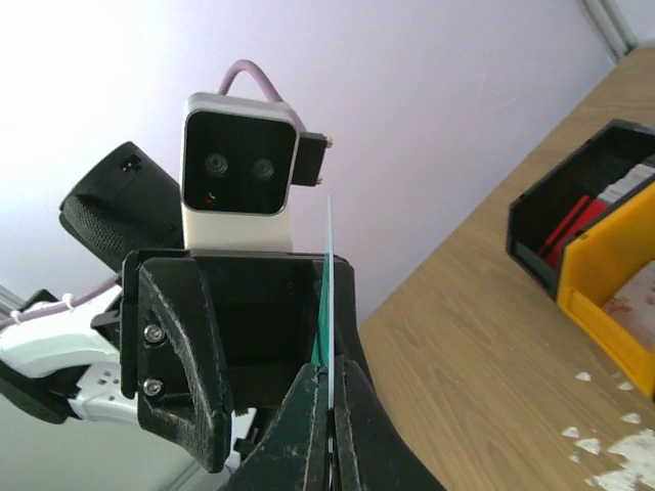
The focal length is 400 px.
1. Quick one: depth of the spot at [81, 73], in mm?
549 mm
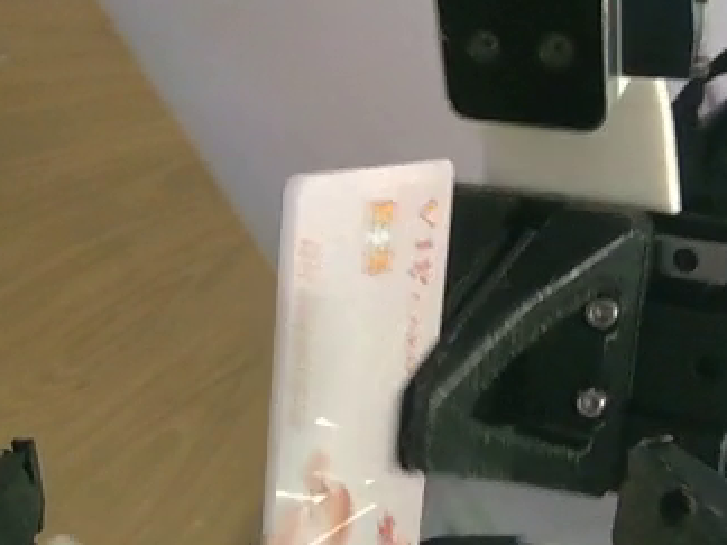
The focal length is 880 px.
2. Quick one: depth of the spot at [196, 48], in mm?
746 mm
